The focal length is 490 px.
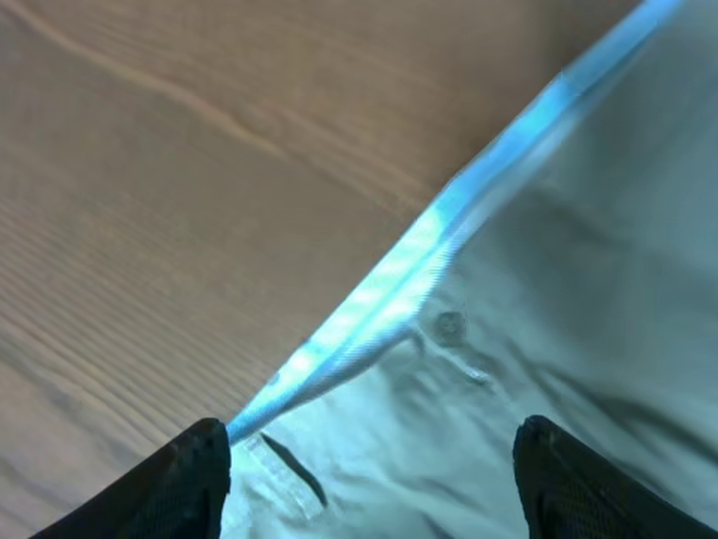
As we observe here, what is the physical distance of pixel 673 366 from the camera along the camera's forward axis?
0.236 m

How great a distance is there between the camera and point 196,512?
0.082m

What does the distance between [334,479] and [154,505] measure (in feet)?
0.689

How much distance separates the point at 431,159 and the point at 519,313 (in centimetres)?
9.8

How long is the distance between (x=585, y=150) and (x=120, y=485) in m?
0.264

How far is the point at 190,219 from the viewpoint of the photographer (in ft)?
0.969

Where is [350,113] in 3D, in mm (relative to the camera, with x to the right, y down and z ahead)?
(-5, -92, 286)

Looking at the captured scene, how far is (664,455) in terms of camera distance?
23.1 centimetres

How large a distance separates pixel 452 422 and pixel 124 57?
305mm

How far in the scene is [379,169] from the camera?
27.8cm

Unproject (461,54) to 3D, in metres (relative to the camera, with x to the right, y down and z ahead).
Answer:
(0.060, -0.124, 0.279)

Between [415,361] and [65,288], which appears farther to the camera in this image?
[65,288]

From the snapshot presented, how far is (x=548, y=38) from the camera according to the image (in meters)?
0.270

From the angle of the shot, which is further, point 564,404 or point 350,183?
point 350,183

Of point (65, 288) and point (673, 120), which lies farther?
point (65, 288)

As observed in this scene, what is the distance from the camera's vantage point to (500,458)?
0.804 feet

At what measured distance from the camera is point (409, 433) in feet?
0.837
